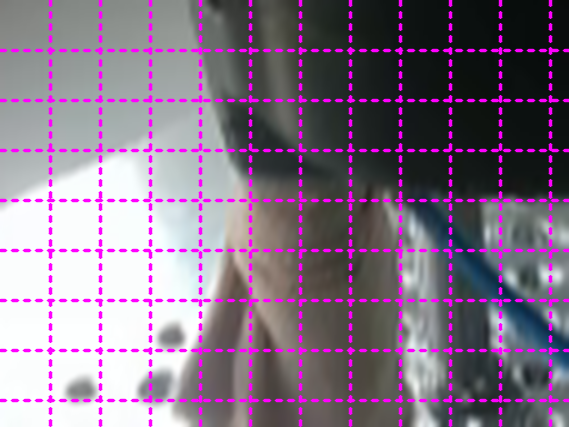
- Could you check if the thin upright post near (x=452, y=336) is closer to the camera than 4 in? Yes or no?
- no
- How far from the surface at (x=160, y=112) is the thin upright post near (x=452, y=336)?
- approximately 5.0 in
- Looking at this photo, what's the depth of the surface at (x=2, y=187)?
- approximately 12.5 in
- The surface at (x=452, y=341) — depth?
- approximately 9.2 in
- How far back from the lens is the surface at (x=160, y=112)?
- approximately 13.3 in
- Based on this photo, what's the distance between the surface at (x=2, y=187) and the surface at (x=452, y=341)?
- approximately 5.0 in
